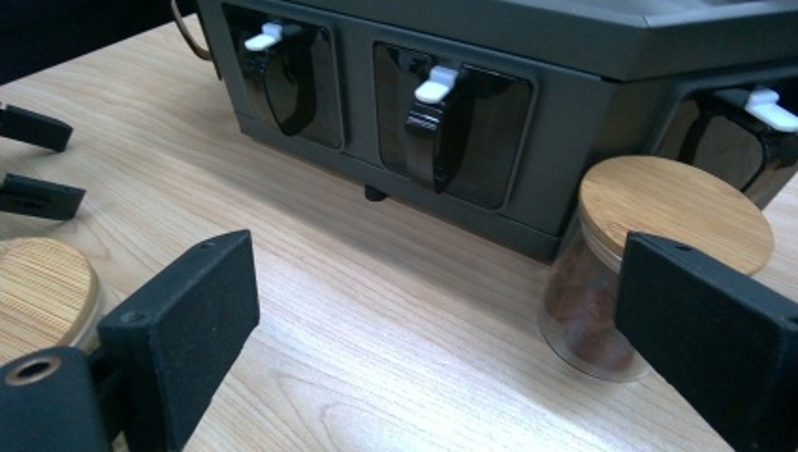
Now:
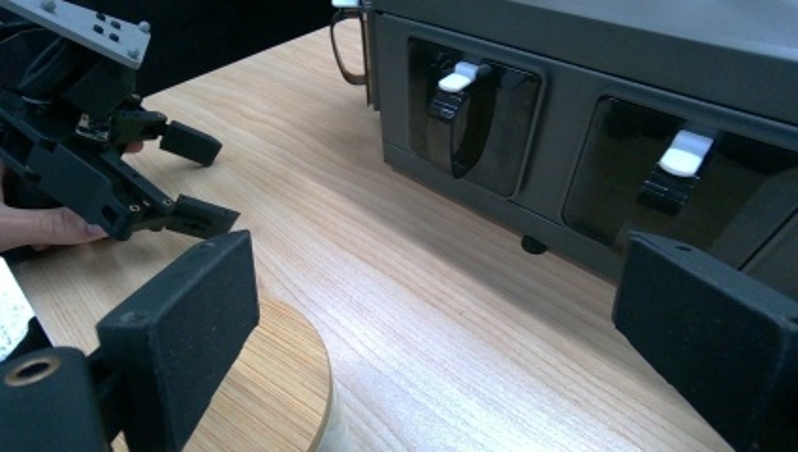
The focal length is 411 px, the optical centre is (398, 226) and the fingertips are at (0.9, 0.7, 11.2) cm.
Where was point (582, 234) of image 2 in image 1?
[397, 173]
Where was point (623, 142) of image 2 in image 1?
[401, 82]
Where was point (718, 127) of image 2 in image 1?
[461, 60]
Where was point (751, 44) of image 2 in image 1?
out of view
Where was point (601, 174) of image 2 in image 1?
[393, 114]
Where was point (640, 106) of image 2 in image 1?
[404, 48]
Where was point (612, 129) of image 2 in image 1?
[391, 71]
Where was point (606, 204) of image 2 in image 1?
[399, 140]
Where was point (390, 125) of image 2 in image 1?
[234, 94]
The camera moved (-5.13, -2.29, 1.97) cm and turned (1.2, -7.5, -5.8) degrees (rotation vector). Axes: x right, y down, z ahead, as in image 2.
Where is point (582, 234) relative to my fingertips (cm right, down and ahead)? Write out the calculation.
Match in image 1: (397, 173)
Lens distortion: small
Corrected for the turn = (397, 173) rotated by (-1.2, 7.5, 5.8) degrees = (456, 184)
Parallax in x = 456 - 582 = -126 px
Pixels from centre = 456 - 398 = 58 px
Depth = (focal length * move right - pixels from centre * move ahead) / parallax = (411 * (-5.13) - 58 * 1.97) / (-126) = (-2108.43 - 114.26) / (-126) = -2222.69 / (-126) = 17.6 cm
Right of the camera = (x - centre x) * depth / focal length = (582 - 398) * 17.6 / 411 = 7.9 cm
Down from the camera = (y - centre y) * depth / focal length = (234 - 226) * 17.6 / 411 = 0.3 cm
From the fingertips = (right, down, depth) - fingertips = (7.9, 0.3, 17.6) - (0.9, 0.7, 11.2) = (7.0, -0.4, 6.4) cm
Between the fingers? no
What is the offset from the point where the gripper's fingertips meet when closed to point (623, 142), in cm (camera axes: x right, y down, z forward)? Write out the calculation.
Match in image 1: (401, 82)
Lens distortion: small
Corrected for the turn = (401, 82) rotated by (-1.2, 7.5, 5.8) degrees = (469, 94)
Parallax in x = 469 - 623 = -154 px
Pixels from centre = 469 - 398 = 71 px
Depth = (focal length * move right - pixels from centre * move ahead) / parallax = (411 * (-5.13) - 71 * 1.97) / (-154) = (-2108.43 - 139.87) / (-154) = -2248.3 / (-154) = 14.6 cm
Right of the camera = (x - centre x) * depth / focal length = (623 - 398) * 14.6 / 411 = 8.0 cm
Down from the camera = (y - centre y) * depth / focal length = (142 - 226) * 14.6 / 411 = -3.0 cm
From the fingertips = (right, down, depth) - fingertips = (8.0, -3.0, 14.6) - (0.9, 0.7, 11.2) = (7.1, -3.7, 3.4) cm
Between the fingers? no
